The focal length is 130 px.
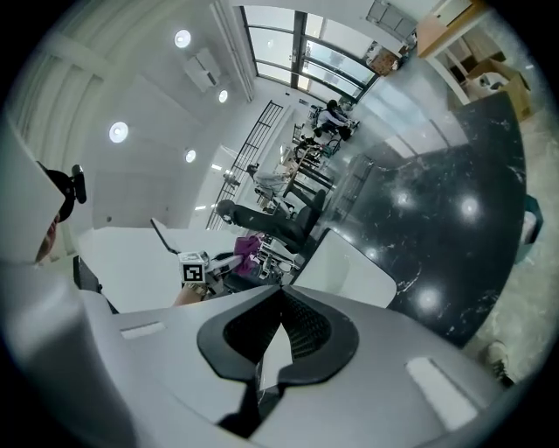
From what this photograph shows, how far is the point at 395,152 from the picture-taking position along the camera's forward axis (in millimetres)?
211

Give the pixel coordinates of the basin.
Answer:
[345, 262]

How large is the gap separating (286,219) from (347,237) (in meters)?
0.733

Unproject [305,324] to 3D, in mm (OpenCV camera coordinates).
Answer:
(16, 67, 74)

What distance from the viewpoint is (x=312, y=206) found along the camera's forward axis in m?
0.998

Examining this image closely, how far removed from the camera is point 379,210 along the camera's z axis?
20.8cm

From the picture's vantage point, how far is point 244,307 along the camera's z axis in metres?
0.069

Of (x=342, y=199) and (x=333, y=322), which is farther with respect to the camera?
(x=342, y=199)

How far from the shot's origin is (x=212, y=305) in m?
0.067

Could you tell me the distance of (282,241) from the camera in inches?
43.43

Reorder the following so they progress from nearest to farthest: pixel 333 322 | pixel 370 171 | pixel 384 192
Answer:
pixel 333 322 → pixel 384 192 → pixel 370 171

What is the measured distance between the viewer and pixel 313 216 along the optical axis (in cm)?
100.9

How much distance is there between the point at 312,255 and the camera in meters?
0.425

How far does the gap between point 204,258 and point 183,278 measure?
82 millimetres

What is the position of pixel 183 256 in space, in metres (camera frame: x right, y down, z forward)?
(-0.273, 0.097, 0.319)

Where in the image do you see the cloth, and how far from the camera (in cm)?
(247, 246), 44.3 cm

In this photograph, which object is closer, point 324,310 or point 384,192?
point 324,310

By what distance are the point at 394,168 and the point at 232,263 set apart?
1.578 feet
